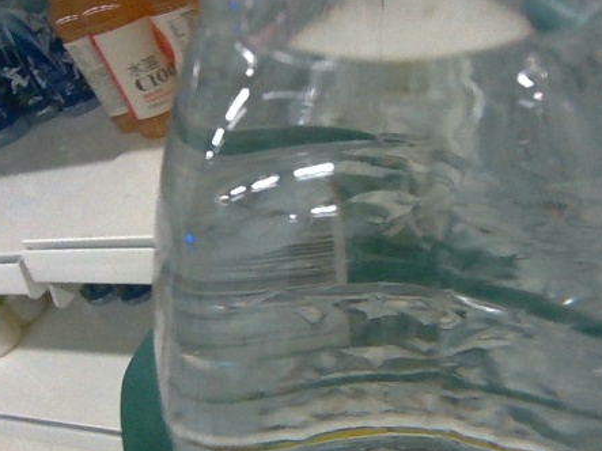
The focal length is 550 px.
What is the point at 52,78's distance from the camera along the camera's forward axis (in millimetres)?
698

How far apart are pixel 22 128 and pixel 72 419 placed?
15.30 inches

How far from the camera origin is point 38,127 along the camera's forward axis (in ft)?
2.46

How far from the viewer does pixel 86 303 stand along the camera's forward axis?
3.052 feet

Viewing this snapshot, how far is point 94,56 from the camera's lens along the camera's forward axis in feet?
1.77

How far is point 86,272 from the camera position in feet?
1.37

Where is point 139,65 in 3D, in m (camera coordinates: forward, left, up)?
(0.489, 0.141, 0.141)

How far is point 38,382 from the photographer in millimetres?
815

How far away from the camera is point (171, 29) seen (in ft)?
1.52

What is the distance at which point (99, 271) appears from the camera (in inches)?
16.08

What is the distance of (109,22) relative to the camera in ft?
1.54

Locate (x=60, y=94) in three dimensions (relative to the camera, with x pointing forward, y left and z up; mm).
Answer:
(709, 302, 166)

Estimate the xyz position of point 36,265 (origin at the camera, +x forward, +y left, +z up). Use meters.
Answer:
(0.444, 0.208, -0.032)
